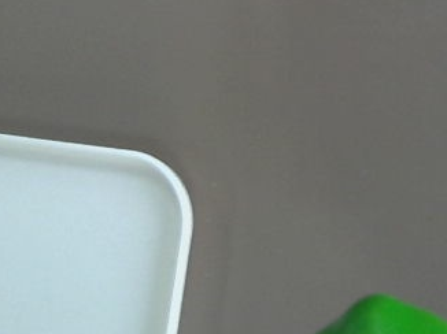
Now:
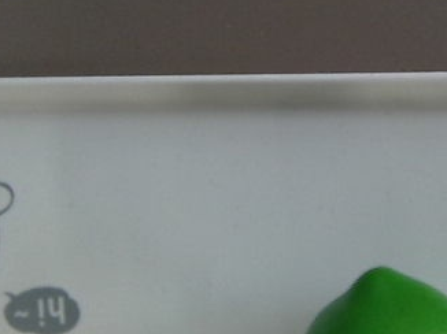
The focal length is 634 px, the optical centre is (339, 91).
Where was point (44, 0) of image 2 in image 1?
out of view
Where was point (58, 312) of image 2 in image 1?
out of view
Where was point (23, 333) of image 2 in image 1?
out of view
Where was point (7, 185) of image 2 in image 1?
out of view
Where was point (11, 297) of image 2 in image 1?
out of view
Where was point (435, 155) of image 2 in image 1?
[76, 193]
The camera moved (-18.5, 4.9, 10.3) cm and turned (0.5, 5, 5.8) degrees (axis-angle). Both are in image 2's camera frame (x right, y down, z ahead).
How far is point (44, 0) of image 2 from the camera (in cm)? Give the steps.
Match in image 1: out of view, so can't triangulate
Estimated depth ≈ 23.8 cm
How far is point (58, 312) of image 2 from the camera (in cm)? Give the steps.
Match in image 1: out of view, so can't triangulate
Estimated depth ≈ 21.8 cm
